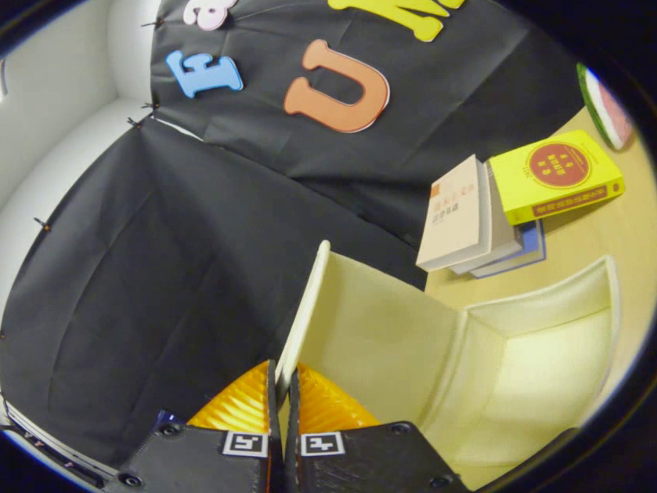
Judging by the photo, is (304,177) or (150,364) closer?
(150,364)

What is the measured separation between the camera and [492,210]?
39.3 cm

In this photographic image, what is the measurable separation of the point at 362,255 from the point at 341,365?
2.714ft

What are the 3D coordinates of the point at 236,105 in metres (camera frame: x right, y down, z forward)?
(-0.352, -0.673, 0.830)

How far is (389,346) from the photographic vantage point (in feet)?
0.616

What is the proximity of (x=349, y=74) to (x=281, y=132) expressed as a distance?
1.329 feet

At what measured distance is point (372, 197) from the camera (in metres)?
0.960

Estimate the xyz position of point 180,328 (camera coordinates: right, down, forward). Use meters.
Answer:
(-0.514, 0.336, 0.735)

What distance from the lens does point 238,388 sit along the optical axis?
0.095 metres

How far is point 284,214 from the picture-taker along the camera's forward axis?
97.6 centimetres

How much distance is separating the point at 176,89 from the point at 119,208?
2.351ft

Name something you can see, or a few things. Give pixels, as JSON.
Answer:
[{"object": "storage box", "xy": [489, 359]}]

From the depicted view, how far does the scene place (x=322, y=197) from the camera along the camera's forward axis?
1.022 meters

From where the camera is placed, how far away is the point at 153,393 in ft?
1.889

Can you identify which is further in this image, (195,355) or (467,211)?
(195,355)

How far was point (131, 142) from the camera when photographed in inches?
33.58

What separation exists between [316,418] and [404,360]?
0.137 metres

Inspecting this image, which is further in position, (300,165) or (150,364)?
(300,165)
